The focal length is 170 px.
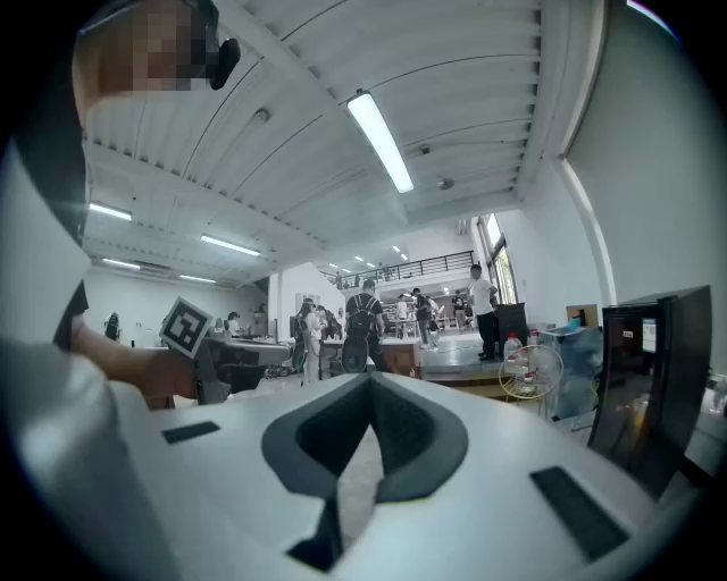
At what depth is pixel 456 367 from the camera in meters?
2.410

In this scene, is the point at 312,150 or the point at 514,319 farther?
the point at 514,319

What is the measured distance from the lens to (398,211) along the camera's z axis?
251.1 centimetres

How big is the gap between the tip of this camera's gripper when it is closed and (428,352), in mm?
4044

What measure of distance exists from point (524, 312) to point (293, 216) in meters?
4.237

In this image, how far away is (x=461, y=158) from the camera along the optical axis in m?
1.670

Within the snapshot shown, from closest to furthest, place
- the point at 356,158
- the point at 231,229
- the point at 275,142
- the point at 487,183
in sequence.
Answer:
1. the point at 275,142
2. the point at 356,158
3. the point at 487,183
4. the point at 231,229

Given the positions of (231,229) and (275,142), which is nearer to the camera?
(275,142)

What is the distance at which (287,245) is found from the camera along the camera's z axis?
3.758m

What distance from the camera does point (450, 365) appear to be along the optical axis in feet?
8.063

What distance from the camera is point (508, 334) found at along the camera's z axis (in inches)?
91.13

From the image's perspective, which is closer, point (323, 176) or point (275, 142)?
point (275, 142)

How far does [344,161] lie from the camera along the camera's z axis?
5.729 feet

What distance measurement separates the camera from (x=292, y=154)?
60.79 inches

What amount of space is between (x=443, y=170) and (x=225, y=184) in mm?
2945

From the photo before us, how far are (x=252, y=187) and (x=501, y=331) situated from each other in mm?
4388

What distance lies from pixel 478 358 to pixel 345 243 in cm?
342.2

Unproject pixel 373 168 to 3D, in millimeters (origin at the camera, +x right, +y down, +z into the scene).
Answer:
(60, -1497, 1877)

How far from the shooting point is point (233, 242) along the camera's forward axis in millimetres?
3155

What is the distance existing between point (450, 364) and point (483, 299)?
3.934 ft

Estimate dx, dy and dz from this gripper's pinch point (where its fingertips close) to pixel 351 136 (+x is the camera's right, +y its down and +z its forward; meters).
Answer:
(-0.167, -1.628, 1.318)

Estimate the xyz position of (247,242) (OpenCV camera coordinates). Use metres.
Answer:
(-2.707, -1.027, 3.279)

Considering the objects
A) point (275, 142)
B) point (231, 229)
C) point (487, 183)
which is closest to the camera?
point (275, 142)

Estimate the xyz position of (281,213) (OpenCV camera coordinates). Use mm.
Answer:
(-1483, -1266, 2588)

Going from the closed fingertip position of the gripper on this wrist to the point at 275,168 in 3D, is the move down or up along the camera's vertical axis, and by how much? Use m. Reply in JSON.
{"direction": "up", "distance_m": 1.516}

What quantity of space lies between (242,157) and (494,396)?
4055 millimetres

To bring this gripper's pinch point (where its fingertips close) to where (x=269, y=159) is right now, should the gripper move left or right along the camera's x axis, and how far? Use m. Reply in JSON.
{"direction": "left", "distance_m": 1.132}
